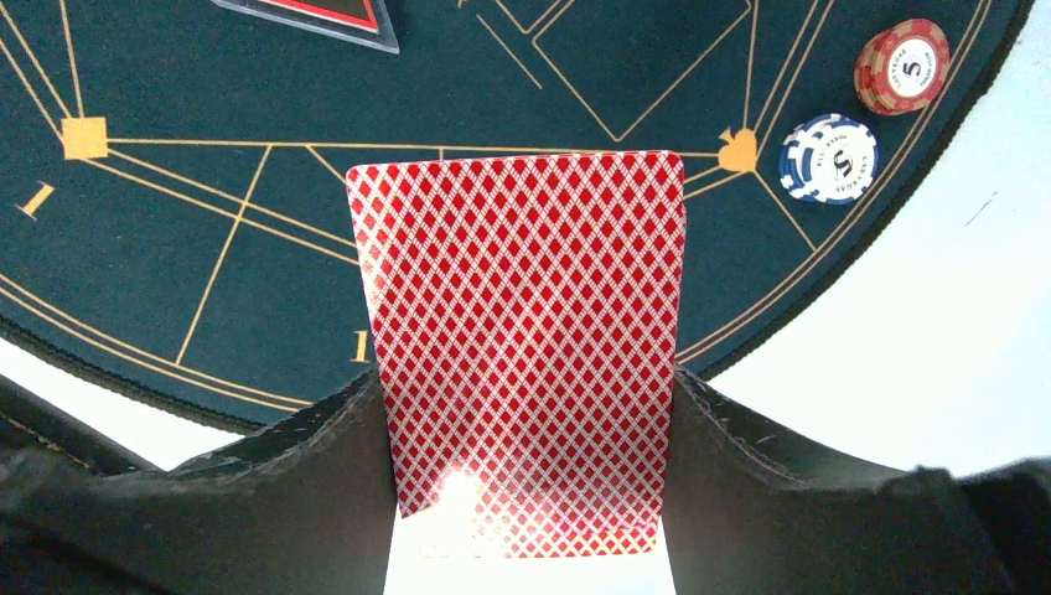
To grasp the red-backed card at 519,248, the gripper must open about 62 millimetres.
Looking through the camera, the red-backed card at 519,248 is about 103 millimetres away.
